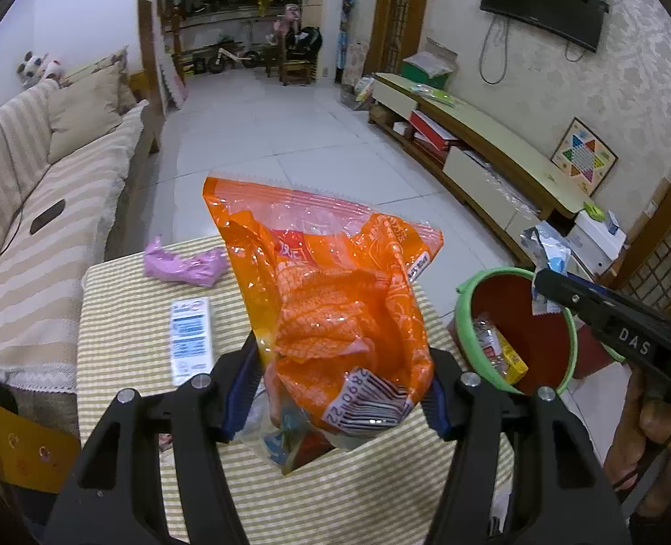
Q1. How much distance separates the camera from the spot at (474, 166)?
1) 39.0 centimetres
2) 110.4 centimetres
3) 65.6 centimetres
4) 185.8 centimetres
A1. 2)

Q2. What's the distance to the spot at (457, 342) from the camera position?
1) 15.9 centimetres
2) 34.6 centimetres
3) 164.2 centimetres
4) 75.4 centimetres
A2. 2)

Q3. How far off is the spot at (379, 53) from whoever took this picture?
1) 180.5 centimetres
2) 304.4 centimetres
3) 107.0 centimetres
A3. 1)

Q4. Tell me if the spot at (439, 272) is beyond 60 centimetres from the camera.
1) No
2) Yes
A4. 2)

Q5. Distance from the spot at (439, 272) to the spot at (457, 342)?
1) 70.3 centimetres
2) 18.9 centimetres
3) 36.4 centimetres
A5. 1)

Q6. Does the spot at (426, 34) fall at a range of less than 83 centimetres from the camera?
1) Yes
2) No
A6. 2)

